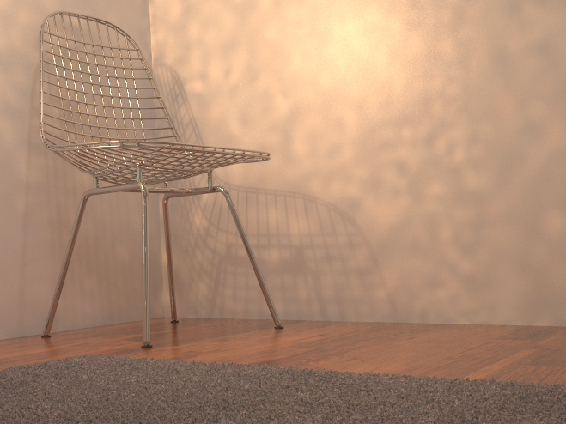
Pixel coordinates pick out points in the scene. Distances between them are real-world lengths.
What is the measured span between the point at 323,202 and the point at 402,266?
1.00 ft

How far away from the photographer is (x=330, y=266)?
221cm

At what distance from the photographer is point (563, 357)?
53.4 inches

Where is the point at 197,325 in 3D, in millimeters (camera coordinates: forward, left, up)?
(2188, 251, -330)

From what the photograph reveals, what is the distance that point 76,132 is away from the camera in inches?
82.9

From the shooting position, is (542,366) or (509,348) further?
(509,348)

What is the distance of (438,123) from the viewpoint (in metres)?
2.05

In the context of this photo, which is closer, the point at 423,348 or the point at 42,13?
the point at 423,348

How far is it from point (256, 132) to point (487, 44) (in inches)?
28.1

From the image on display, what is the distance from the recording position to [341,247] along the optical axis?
2188 mm

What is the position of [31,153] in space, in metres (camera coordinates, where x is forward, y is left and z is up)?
(2.12, 0.70, 0.16)

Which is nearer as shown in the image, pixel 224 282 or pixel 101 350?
pixel 101 350

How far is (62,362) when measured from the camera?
4.37 ft

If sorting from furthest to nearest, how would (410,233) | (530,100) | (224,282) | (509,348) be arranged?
(224,282)
(410,233)
(530,100)
(509,348)

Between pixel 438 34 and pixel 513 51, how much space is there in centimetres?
20

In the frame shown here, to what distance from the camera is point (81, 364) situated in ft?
4.27

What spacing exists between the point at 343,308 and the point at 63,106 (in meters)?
0.99

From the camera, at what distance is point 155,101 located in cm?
257

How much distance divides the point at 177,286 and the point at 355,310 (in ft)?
2.17

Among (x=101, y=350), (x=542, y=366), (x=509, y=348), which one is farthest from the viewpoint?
(x=101, y=350)

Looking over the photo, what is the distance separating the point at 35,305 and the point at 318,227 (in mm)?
834

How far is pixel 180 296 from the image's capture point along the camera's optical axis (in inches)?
98.5

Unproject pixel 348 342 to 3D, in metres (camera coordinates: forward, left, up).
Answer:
(1.68, -0.15, -0.29)
